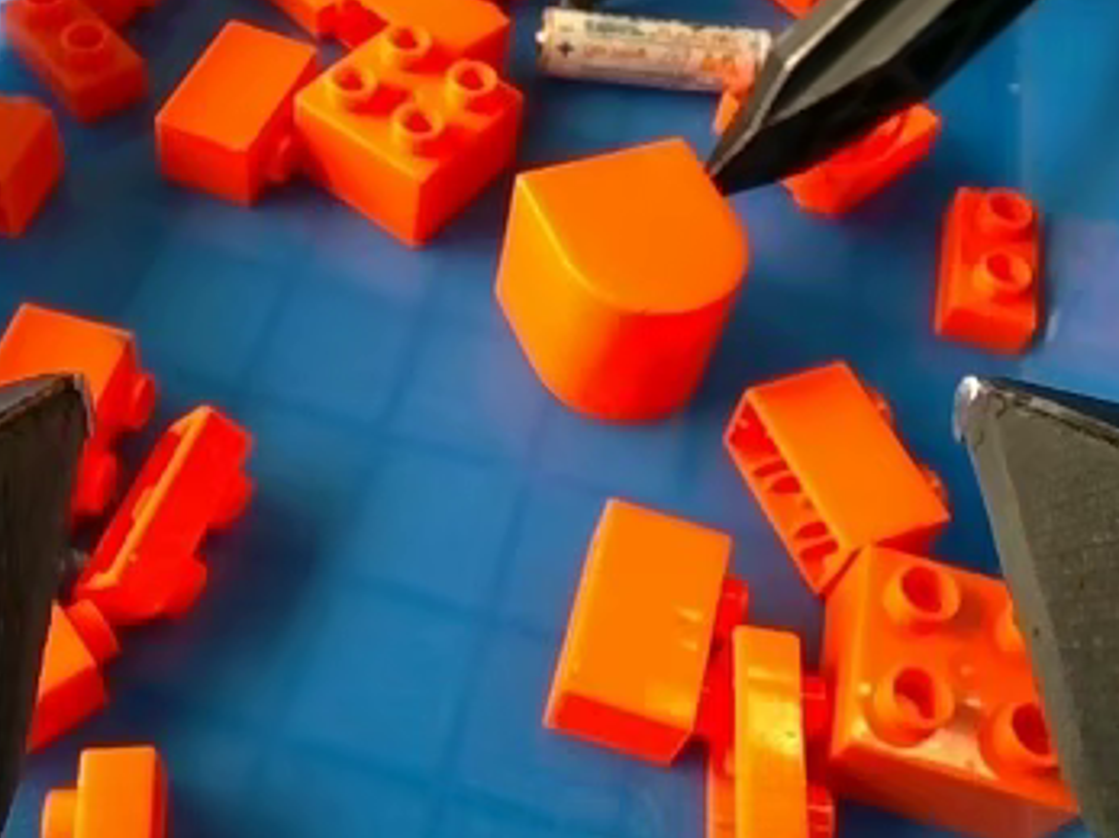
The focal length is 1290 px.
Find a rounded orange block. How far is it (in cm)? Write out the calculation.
Position in the image: (623, 259)
Endpoints: (596, 159), (656, 416)
Size in pixels = √((656 - 596)² + (416 - 159)²) = 264 px
Real size ≈ 4.2 cm
Depth = focal length · real size / size in pixels = 1290 · 4.2 / 264 = 20.5 cm
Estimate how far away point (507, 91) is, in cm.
22.9
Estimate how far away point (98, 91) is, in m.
0.237
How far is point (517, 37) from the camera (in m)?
0.263
